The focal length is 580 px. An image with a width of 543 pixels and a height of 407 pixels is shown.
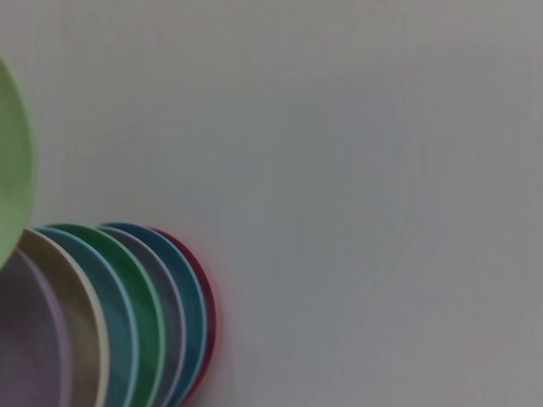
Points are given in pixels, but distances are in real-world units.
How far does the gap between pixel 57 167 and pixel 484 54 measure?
1.490ft

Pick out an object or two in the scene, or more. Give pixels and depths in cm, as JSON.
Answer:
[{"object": "red plate", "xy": [211, 317], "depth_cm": 55.6}, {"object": "wall", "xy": [373, 189], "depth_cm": 50.3}]

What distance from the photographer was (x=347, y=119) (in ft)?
1.68

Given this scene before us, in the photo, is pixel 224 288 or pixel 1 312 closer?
pixel 1 312

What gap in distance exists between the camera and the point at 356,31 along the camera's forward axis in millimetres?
508

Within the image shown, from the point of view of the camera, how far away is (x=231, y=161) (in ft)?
1.84

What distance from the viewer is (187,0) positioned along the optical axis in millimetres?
582

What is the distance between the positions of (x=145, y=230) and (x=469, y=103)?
0.31 meters

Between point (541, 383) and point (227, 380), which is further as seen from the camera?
point (227, 380)

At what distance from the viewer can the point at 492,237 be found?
0.46 meters

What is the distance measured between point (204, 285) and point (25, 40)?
0.34 m

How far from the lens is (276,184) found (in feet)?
1.78

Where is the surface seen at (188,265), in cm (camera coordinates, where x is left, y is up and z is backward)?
(7.7, -5.8, -54.4)

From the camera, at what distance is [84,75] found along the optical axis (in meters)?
0.64

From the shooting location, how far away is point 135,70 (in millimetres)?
612

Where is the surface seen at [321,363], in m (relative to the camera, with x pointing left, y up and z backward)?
(-0.045, -0.143, -0.522)

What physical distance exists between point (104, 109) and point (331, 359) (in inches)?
13.80

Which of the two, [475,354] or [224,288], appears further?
[224,288]
